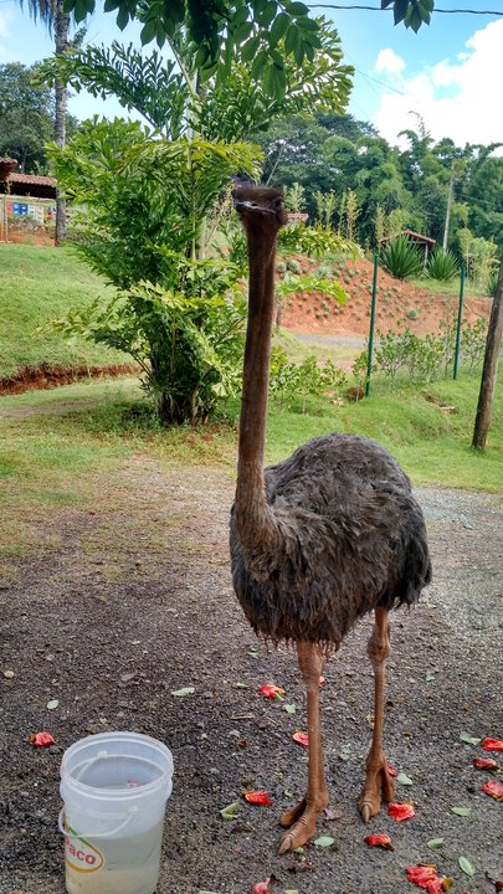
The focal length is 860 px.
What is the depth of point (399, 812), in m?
3.04
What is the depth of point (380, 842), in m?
2.85
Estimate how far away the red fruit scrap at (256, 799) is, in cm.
305.3
